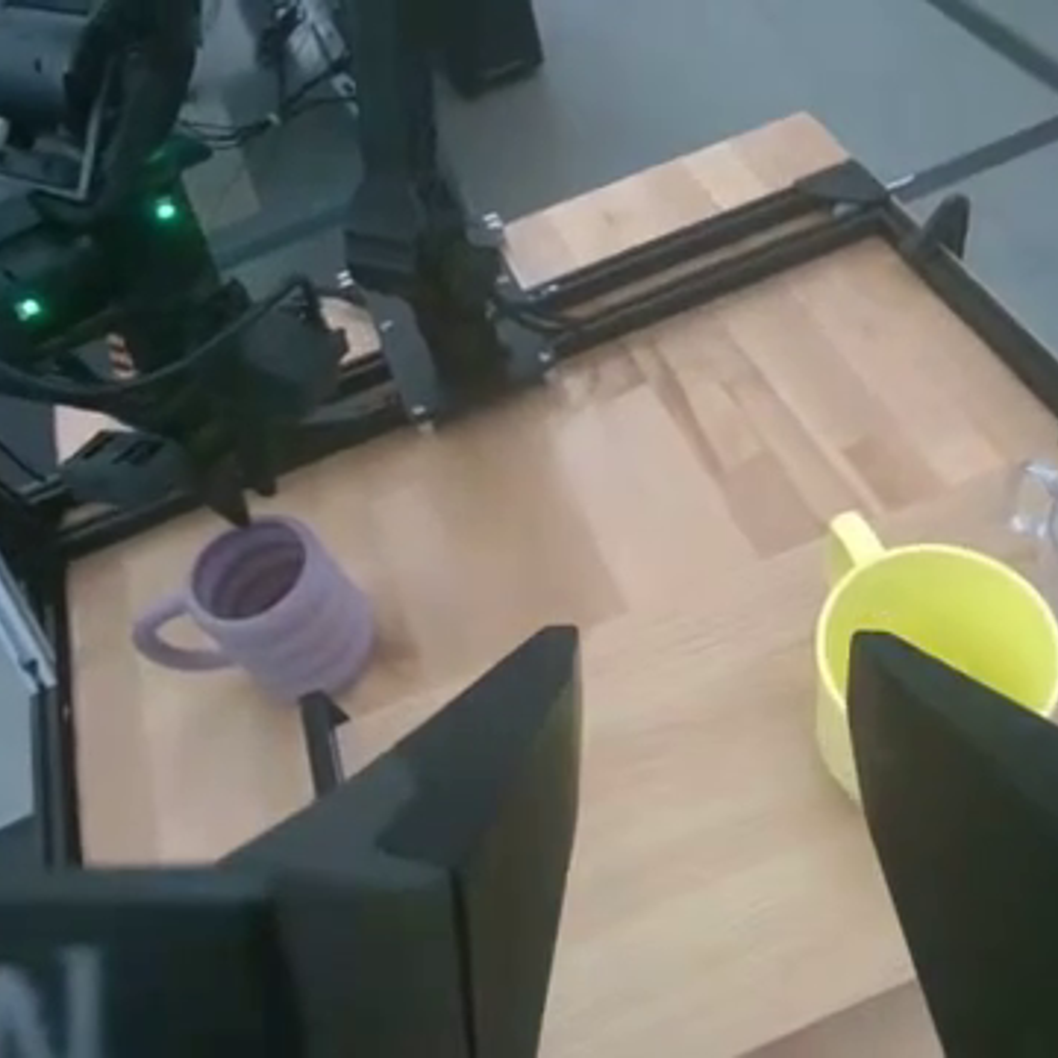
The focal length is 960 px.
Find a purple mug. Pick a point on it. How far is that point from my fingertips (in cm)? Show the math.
Where the fingertips would meet: at (725, 692), depth ≈ 10.9 cm
Purple mug: at (257, 562), depth ≈ 60.7 cm
Forward = object depth - fingertip depth = 60.7 - 10.9 = 49.8 cm
Right of the fingertips ≈ -24.9 cm
Down from the fingertips ≈ 0.3 cm
Total distance = √(forward² + right² + down²) = √(49.8² + (-24.9)² + 0.3²) = 55.7 cm
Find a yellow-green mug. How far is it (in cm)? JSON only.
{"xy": [936, 592], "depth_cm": 39.3}
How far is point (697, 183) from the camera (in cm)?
88.6
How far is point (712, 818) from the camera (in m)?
0.416
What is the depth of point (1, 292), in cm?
40.4
